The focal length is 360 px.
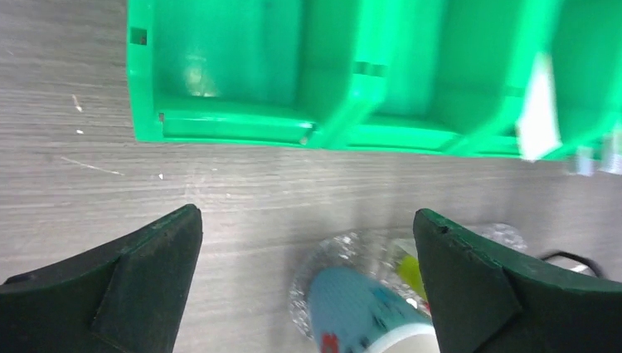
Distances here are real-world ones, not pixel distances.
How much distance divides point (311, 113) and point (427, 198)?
0.17 meters

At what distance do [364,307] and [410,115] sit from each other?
0.16 m

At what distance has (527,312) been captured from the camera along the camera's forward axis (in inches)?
2.79

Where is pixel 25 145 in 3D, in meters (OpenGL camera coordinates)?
(-0.172, 0.019, -0.214)

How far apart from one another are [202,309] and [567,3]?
41.6 cm

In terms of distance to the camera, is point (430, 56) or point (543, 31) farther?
point (430, 56)

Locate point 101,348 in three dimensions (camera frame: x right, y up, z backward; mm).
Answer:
(-46, -38, -79)

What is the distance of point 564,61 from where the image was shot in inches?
13.10

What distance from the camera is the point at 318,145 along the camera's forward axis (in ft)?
0.81

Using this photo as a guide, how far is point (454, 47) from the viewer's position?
28.6 centimetres

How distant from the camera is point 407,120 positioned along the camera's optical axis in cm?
27.4

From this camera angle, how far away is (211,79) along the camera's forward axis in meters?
0.24

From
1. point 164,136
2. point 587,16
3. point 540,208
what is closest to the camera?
point 164,136

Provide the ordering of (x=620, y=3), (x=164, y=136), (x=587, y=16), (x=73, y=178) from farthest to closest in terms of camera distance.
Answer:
(x=587, y=16)
(x=620, y=3)
(x=73, y=178)
(x=164, y=136)

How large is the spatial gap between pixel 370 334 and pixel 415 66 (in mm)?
210

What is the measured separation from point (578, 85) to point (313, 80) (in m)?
0.26

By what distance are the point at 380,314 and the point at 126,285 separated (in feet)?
0.62

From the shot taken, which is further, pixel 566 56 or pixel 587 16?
pixel 566 56

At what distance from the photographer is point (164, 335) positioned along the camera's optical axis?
113mm

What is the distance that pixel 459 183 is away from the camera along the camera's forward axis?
0.36 meters

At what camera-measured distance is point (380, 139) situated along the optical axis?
0.856 ft

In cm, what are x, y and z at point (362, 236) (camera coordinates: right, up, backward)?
(4.7, -5.5, -32.9)
